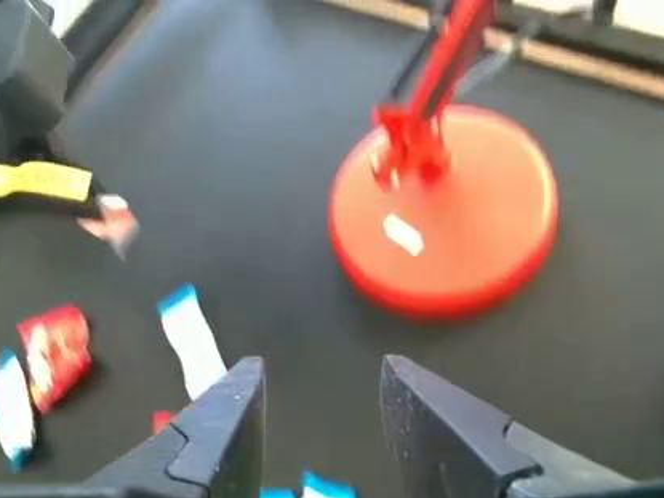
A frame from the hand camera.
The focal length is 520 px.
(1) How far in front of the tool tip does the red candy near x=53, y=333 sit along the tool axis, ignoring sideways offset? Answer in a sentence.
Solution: Along the gripper's pointing direction, the red candy near x=53, y=333 lies ahead of the fingertips by 29.9 centimetres.
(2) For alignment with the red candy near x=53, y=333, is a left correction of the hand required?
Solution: Yes
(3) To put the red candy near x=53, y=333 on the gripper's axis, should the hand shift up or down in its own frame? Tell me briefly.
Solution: The gripper should go down.
